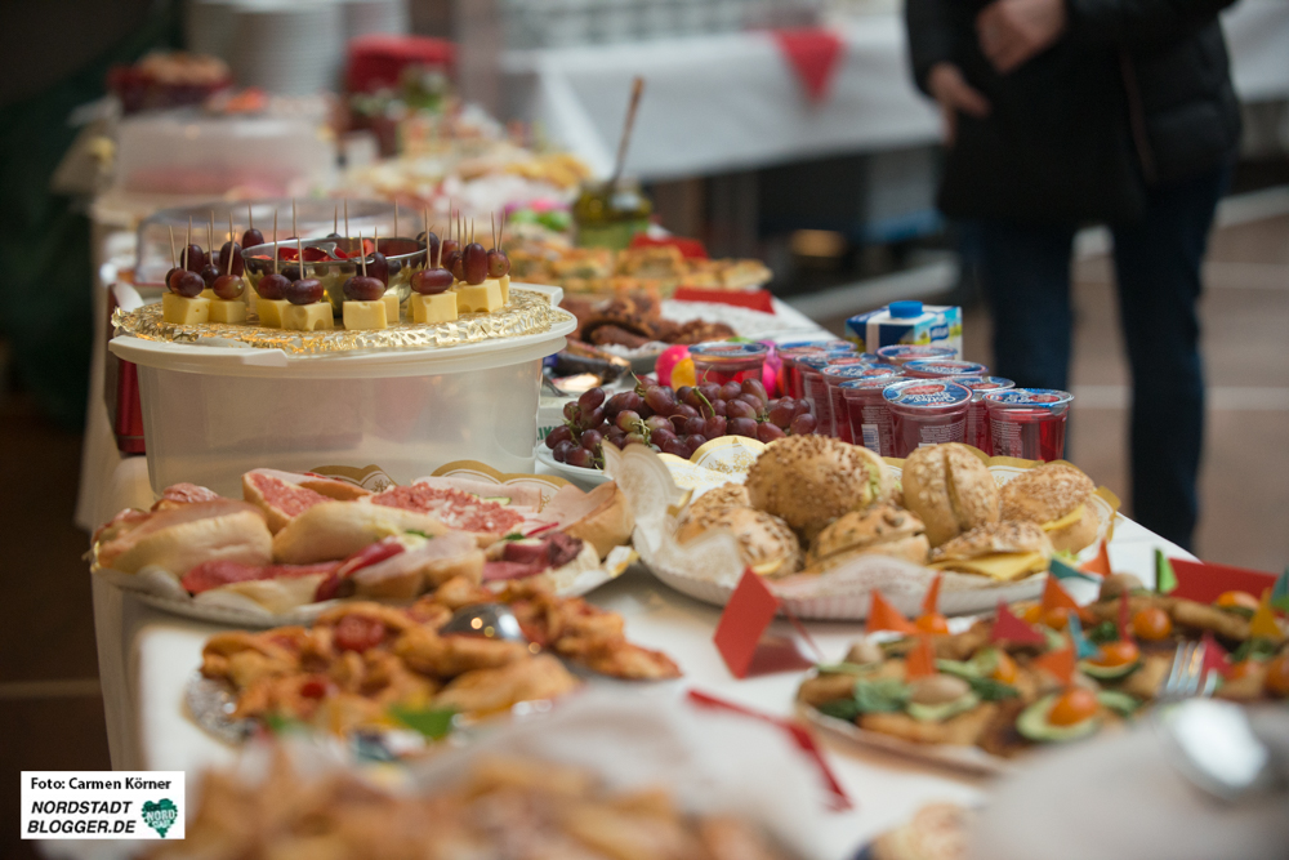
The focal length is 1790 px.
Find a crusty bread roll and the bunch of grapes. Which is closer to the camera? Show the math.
Crusty bread roll: pixel (344, 530), depth ≈ 118.4 cm
Bunch of grapes: pixel (673, 420), depth ≈ 142.4 cm
Depths: 118.4 < 142.4
Closer: crusty bread roll
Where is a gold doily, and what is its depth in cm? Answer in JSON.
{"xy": [337, 342], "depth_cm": 129.6}
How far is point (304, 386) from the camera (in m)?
1.316
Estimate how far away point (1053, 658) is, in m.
1.021
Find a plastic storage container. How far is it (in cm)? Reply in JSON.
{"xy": [337, 406], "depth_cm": 132.8}
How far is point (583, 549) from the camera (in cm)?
119.5
